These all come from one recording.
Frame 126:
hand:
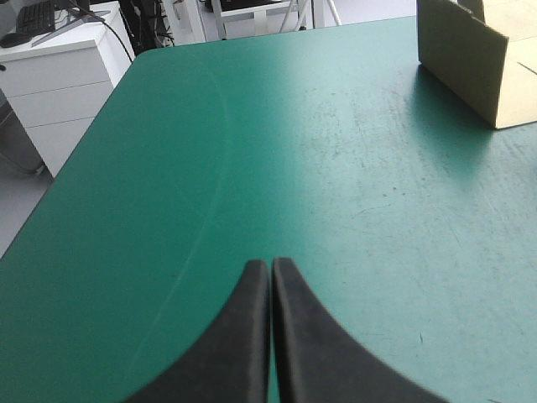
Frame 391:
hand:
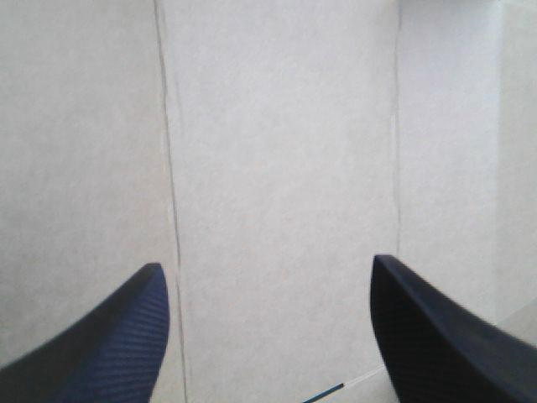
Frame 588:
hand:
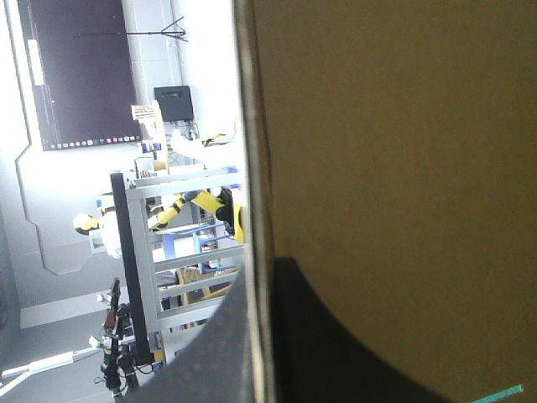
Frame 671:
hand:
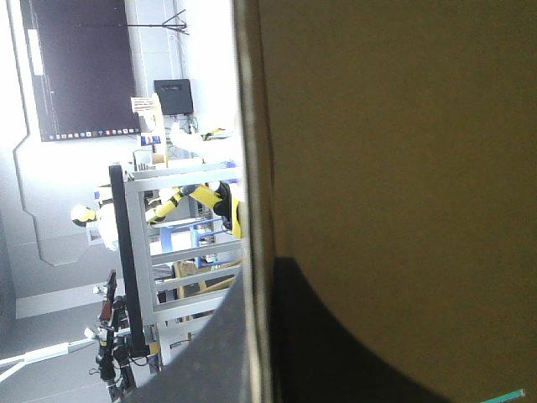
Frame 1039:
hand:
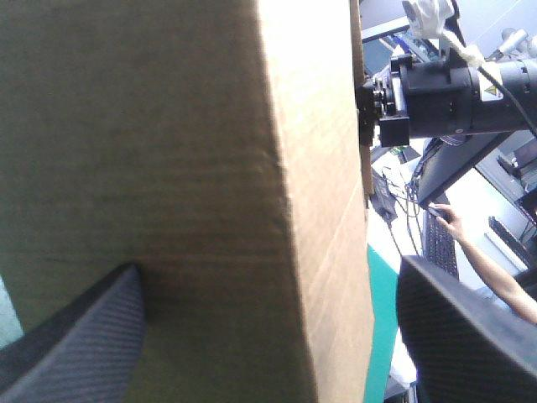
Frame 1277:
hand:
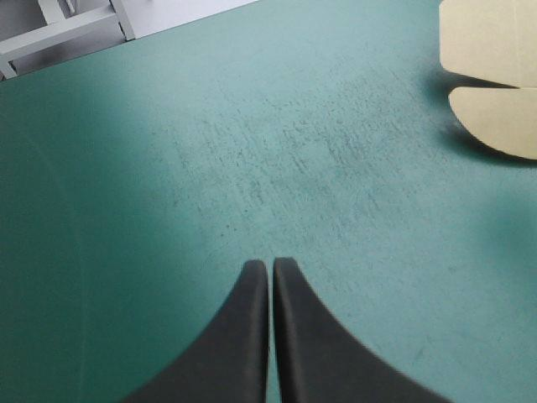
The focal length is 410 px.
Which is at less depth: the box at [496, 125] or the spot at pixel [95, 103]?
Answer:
box at [496, 125]
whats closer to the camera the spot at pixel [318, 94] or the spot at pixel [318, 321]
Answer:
spot at pixel [318, 321]
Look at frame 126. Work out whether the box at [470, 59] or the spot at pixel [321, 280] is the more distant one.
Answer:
box at [470, 59]
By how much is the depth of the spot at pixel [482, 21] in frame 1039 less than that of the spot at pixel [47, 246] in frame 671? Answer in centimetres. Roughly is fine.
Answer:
289
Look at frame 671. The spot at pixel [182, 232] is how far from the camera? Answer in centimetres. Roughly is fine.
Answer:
471
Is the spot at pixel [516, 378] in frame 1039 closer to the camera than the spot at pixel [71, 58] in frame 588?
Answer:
yes
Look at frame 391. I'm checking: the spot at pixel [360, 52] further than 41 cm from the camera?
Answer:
no
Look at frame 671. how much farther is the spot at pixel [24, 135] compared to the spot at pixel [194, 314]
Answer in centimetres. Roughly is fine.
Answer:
288
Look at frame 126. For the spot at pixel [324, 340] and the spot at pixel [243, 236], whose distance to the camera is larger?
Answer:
spot at pixel [243, 236]
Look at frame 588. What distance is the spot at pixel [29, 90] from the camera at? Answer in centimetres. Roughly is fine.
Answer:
471
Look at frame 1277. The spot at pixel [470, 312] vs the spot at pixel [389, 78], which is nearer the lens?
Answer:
spot at pixel [470, 312]
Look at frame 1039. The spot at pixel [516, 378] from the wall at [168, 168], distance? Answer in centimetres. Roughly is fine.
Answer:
8
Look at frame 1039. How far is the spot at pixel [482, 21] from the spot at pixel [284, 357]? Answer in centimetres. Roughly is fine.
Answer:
245
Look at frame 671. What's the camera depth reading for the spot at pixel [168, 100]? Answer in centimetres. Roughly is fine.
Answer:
504
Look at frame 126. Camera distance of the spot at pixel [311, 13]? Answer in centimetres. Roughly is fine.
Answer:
241
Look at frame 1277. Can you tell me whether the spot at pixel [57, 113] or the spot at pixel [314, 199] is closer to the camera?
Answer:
spot at pixel [314, 199]
